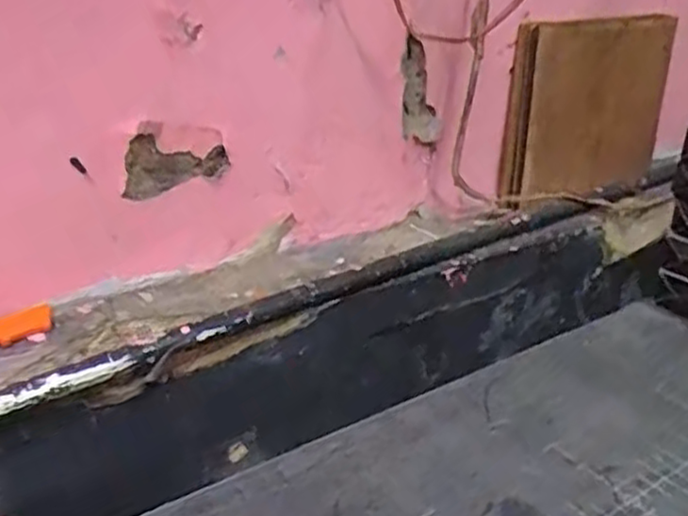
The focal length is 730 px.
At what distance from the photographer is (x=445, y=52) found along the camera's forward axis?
87.0 cm

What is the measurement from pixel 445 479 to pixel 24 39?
0.350 metres

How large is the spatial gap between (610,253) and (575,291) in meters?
0.083

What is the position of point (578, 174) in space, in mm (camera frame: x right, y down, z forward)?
(339, -120, 1066)

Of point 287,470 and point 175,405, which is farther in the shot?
point 175,405

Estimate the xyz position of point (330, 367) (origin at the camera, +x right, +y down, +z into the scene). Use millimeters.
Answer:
(-15, 124, 819)

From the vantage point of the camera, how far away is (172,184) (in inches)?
29.18

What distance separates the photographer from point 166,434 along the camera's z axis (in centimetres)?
74.2

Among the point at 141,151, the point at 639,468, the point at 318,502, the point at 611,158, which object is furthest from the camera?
the point at 611,158

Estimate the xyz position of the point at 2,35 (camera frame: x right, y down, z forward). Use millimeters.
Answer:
(-195, -127, 414)

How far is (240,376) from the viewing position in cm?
75.1

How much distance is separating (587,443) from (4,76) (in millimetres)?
438

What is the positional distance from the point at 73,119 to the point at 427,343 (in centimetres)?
48.4

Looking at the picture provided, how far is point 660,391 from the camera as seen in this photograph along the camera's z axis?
0.458 metres

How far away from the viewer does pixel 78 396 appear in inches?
25.34

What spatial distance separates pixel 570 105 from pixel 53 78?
72.2 centimetres

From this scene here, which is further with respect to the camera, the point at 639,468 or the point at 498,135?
the point at 498,135

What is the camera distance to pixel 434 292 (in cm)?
86.0

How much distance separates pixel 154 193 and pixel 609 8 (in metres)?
0.682

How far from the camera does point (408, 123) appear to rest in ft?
2.907

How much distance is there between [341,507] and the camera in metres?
0.356

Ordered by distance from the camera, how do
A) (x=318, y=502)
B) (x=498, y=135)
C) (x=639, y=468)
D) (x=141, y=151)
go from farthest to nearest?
(x=498, y=135), (x=141, y=151), (x=639, y=468), (x=318, y=502)

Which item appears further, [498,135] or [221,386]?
[498,135]
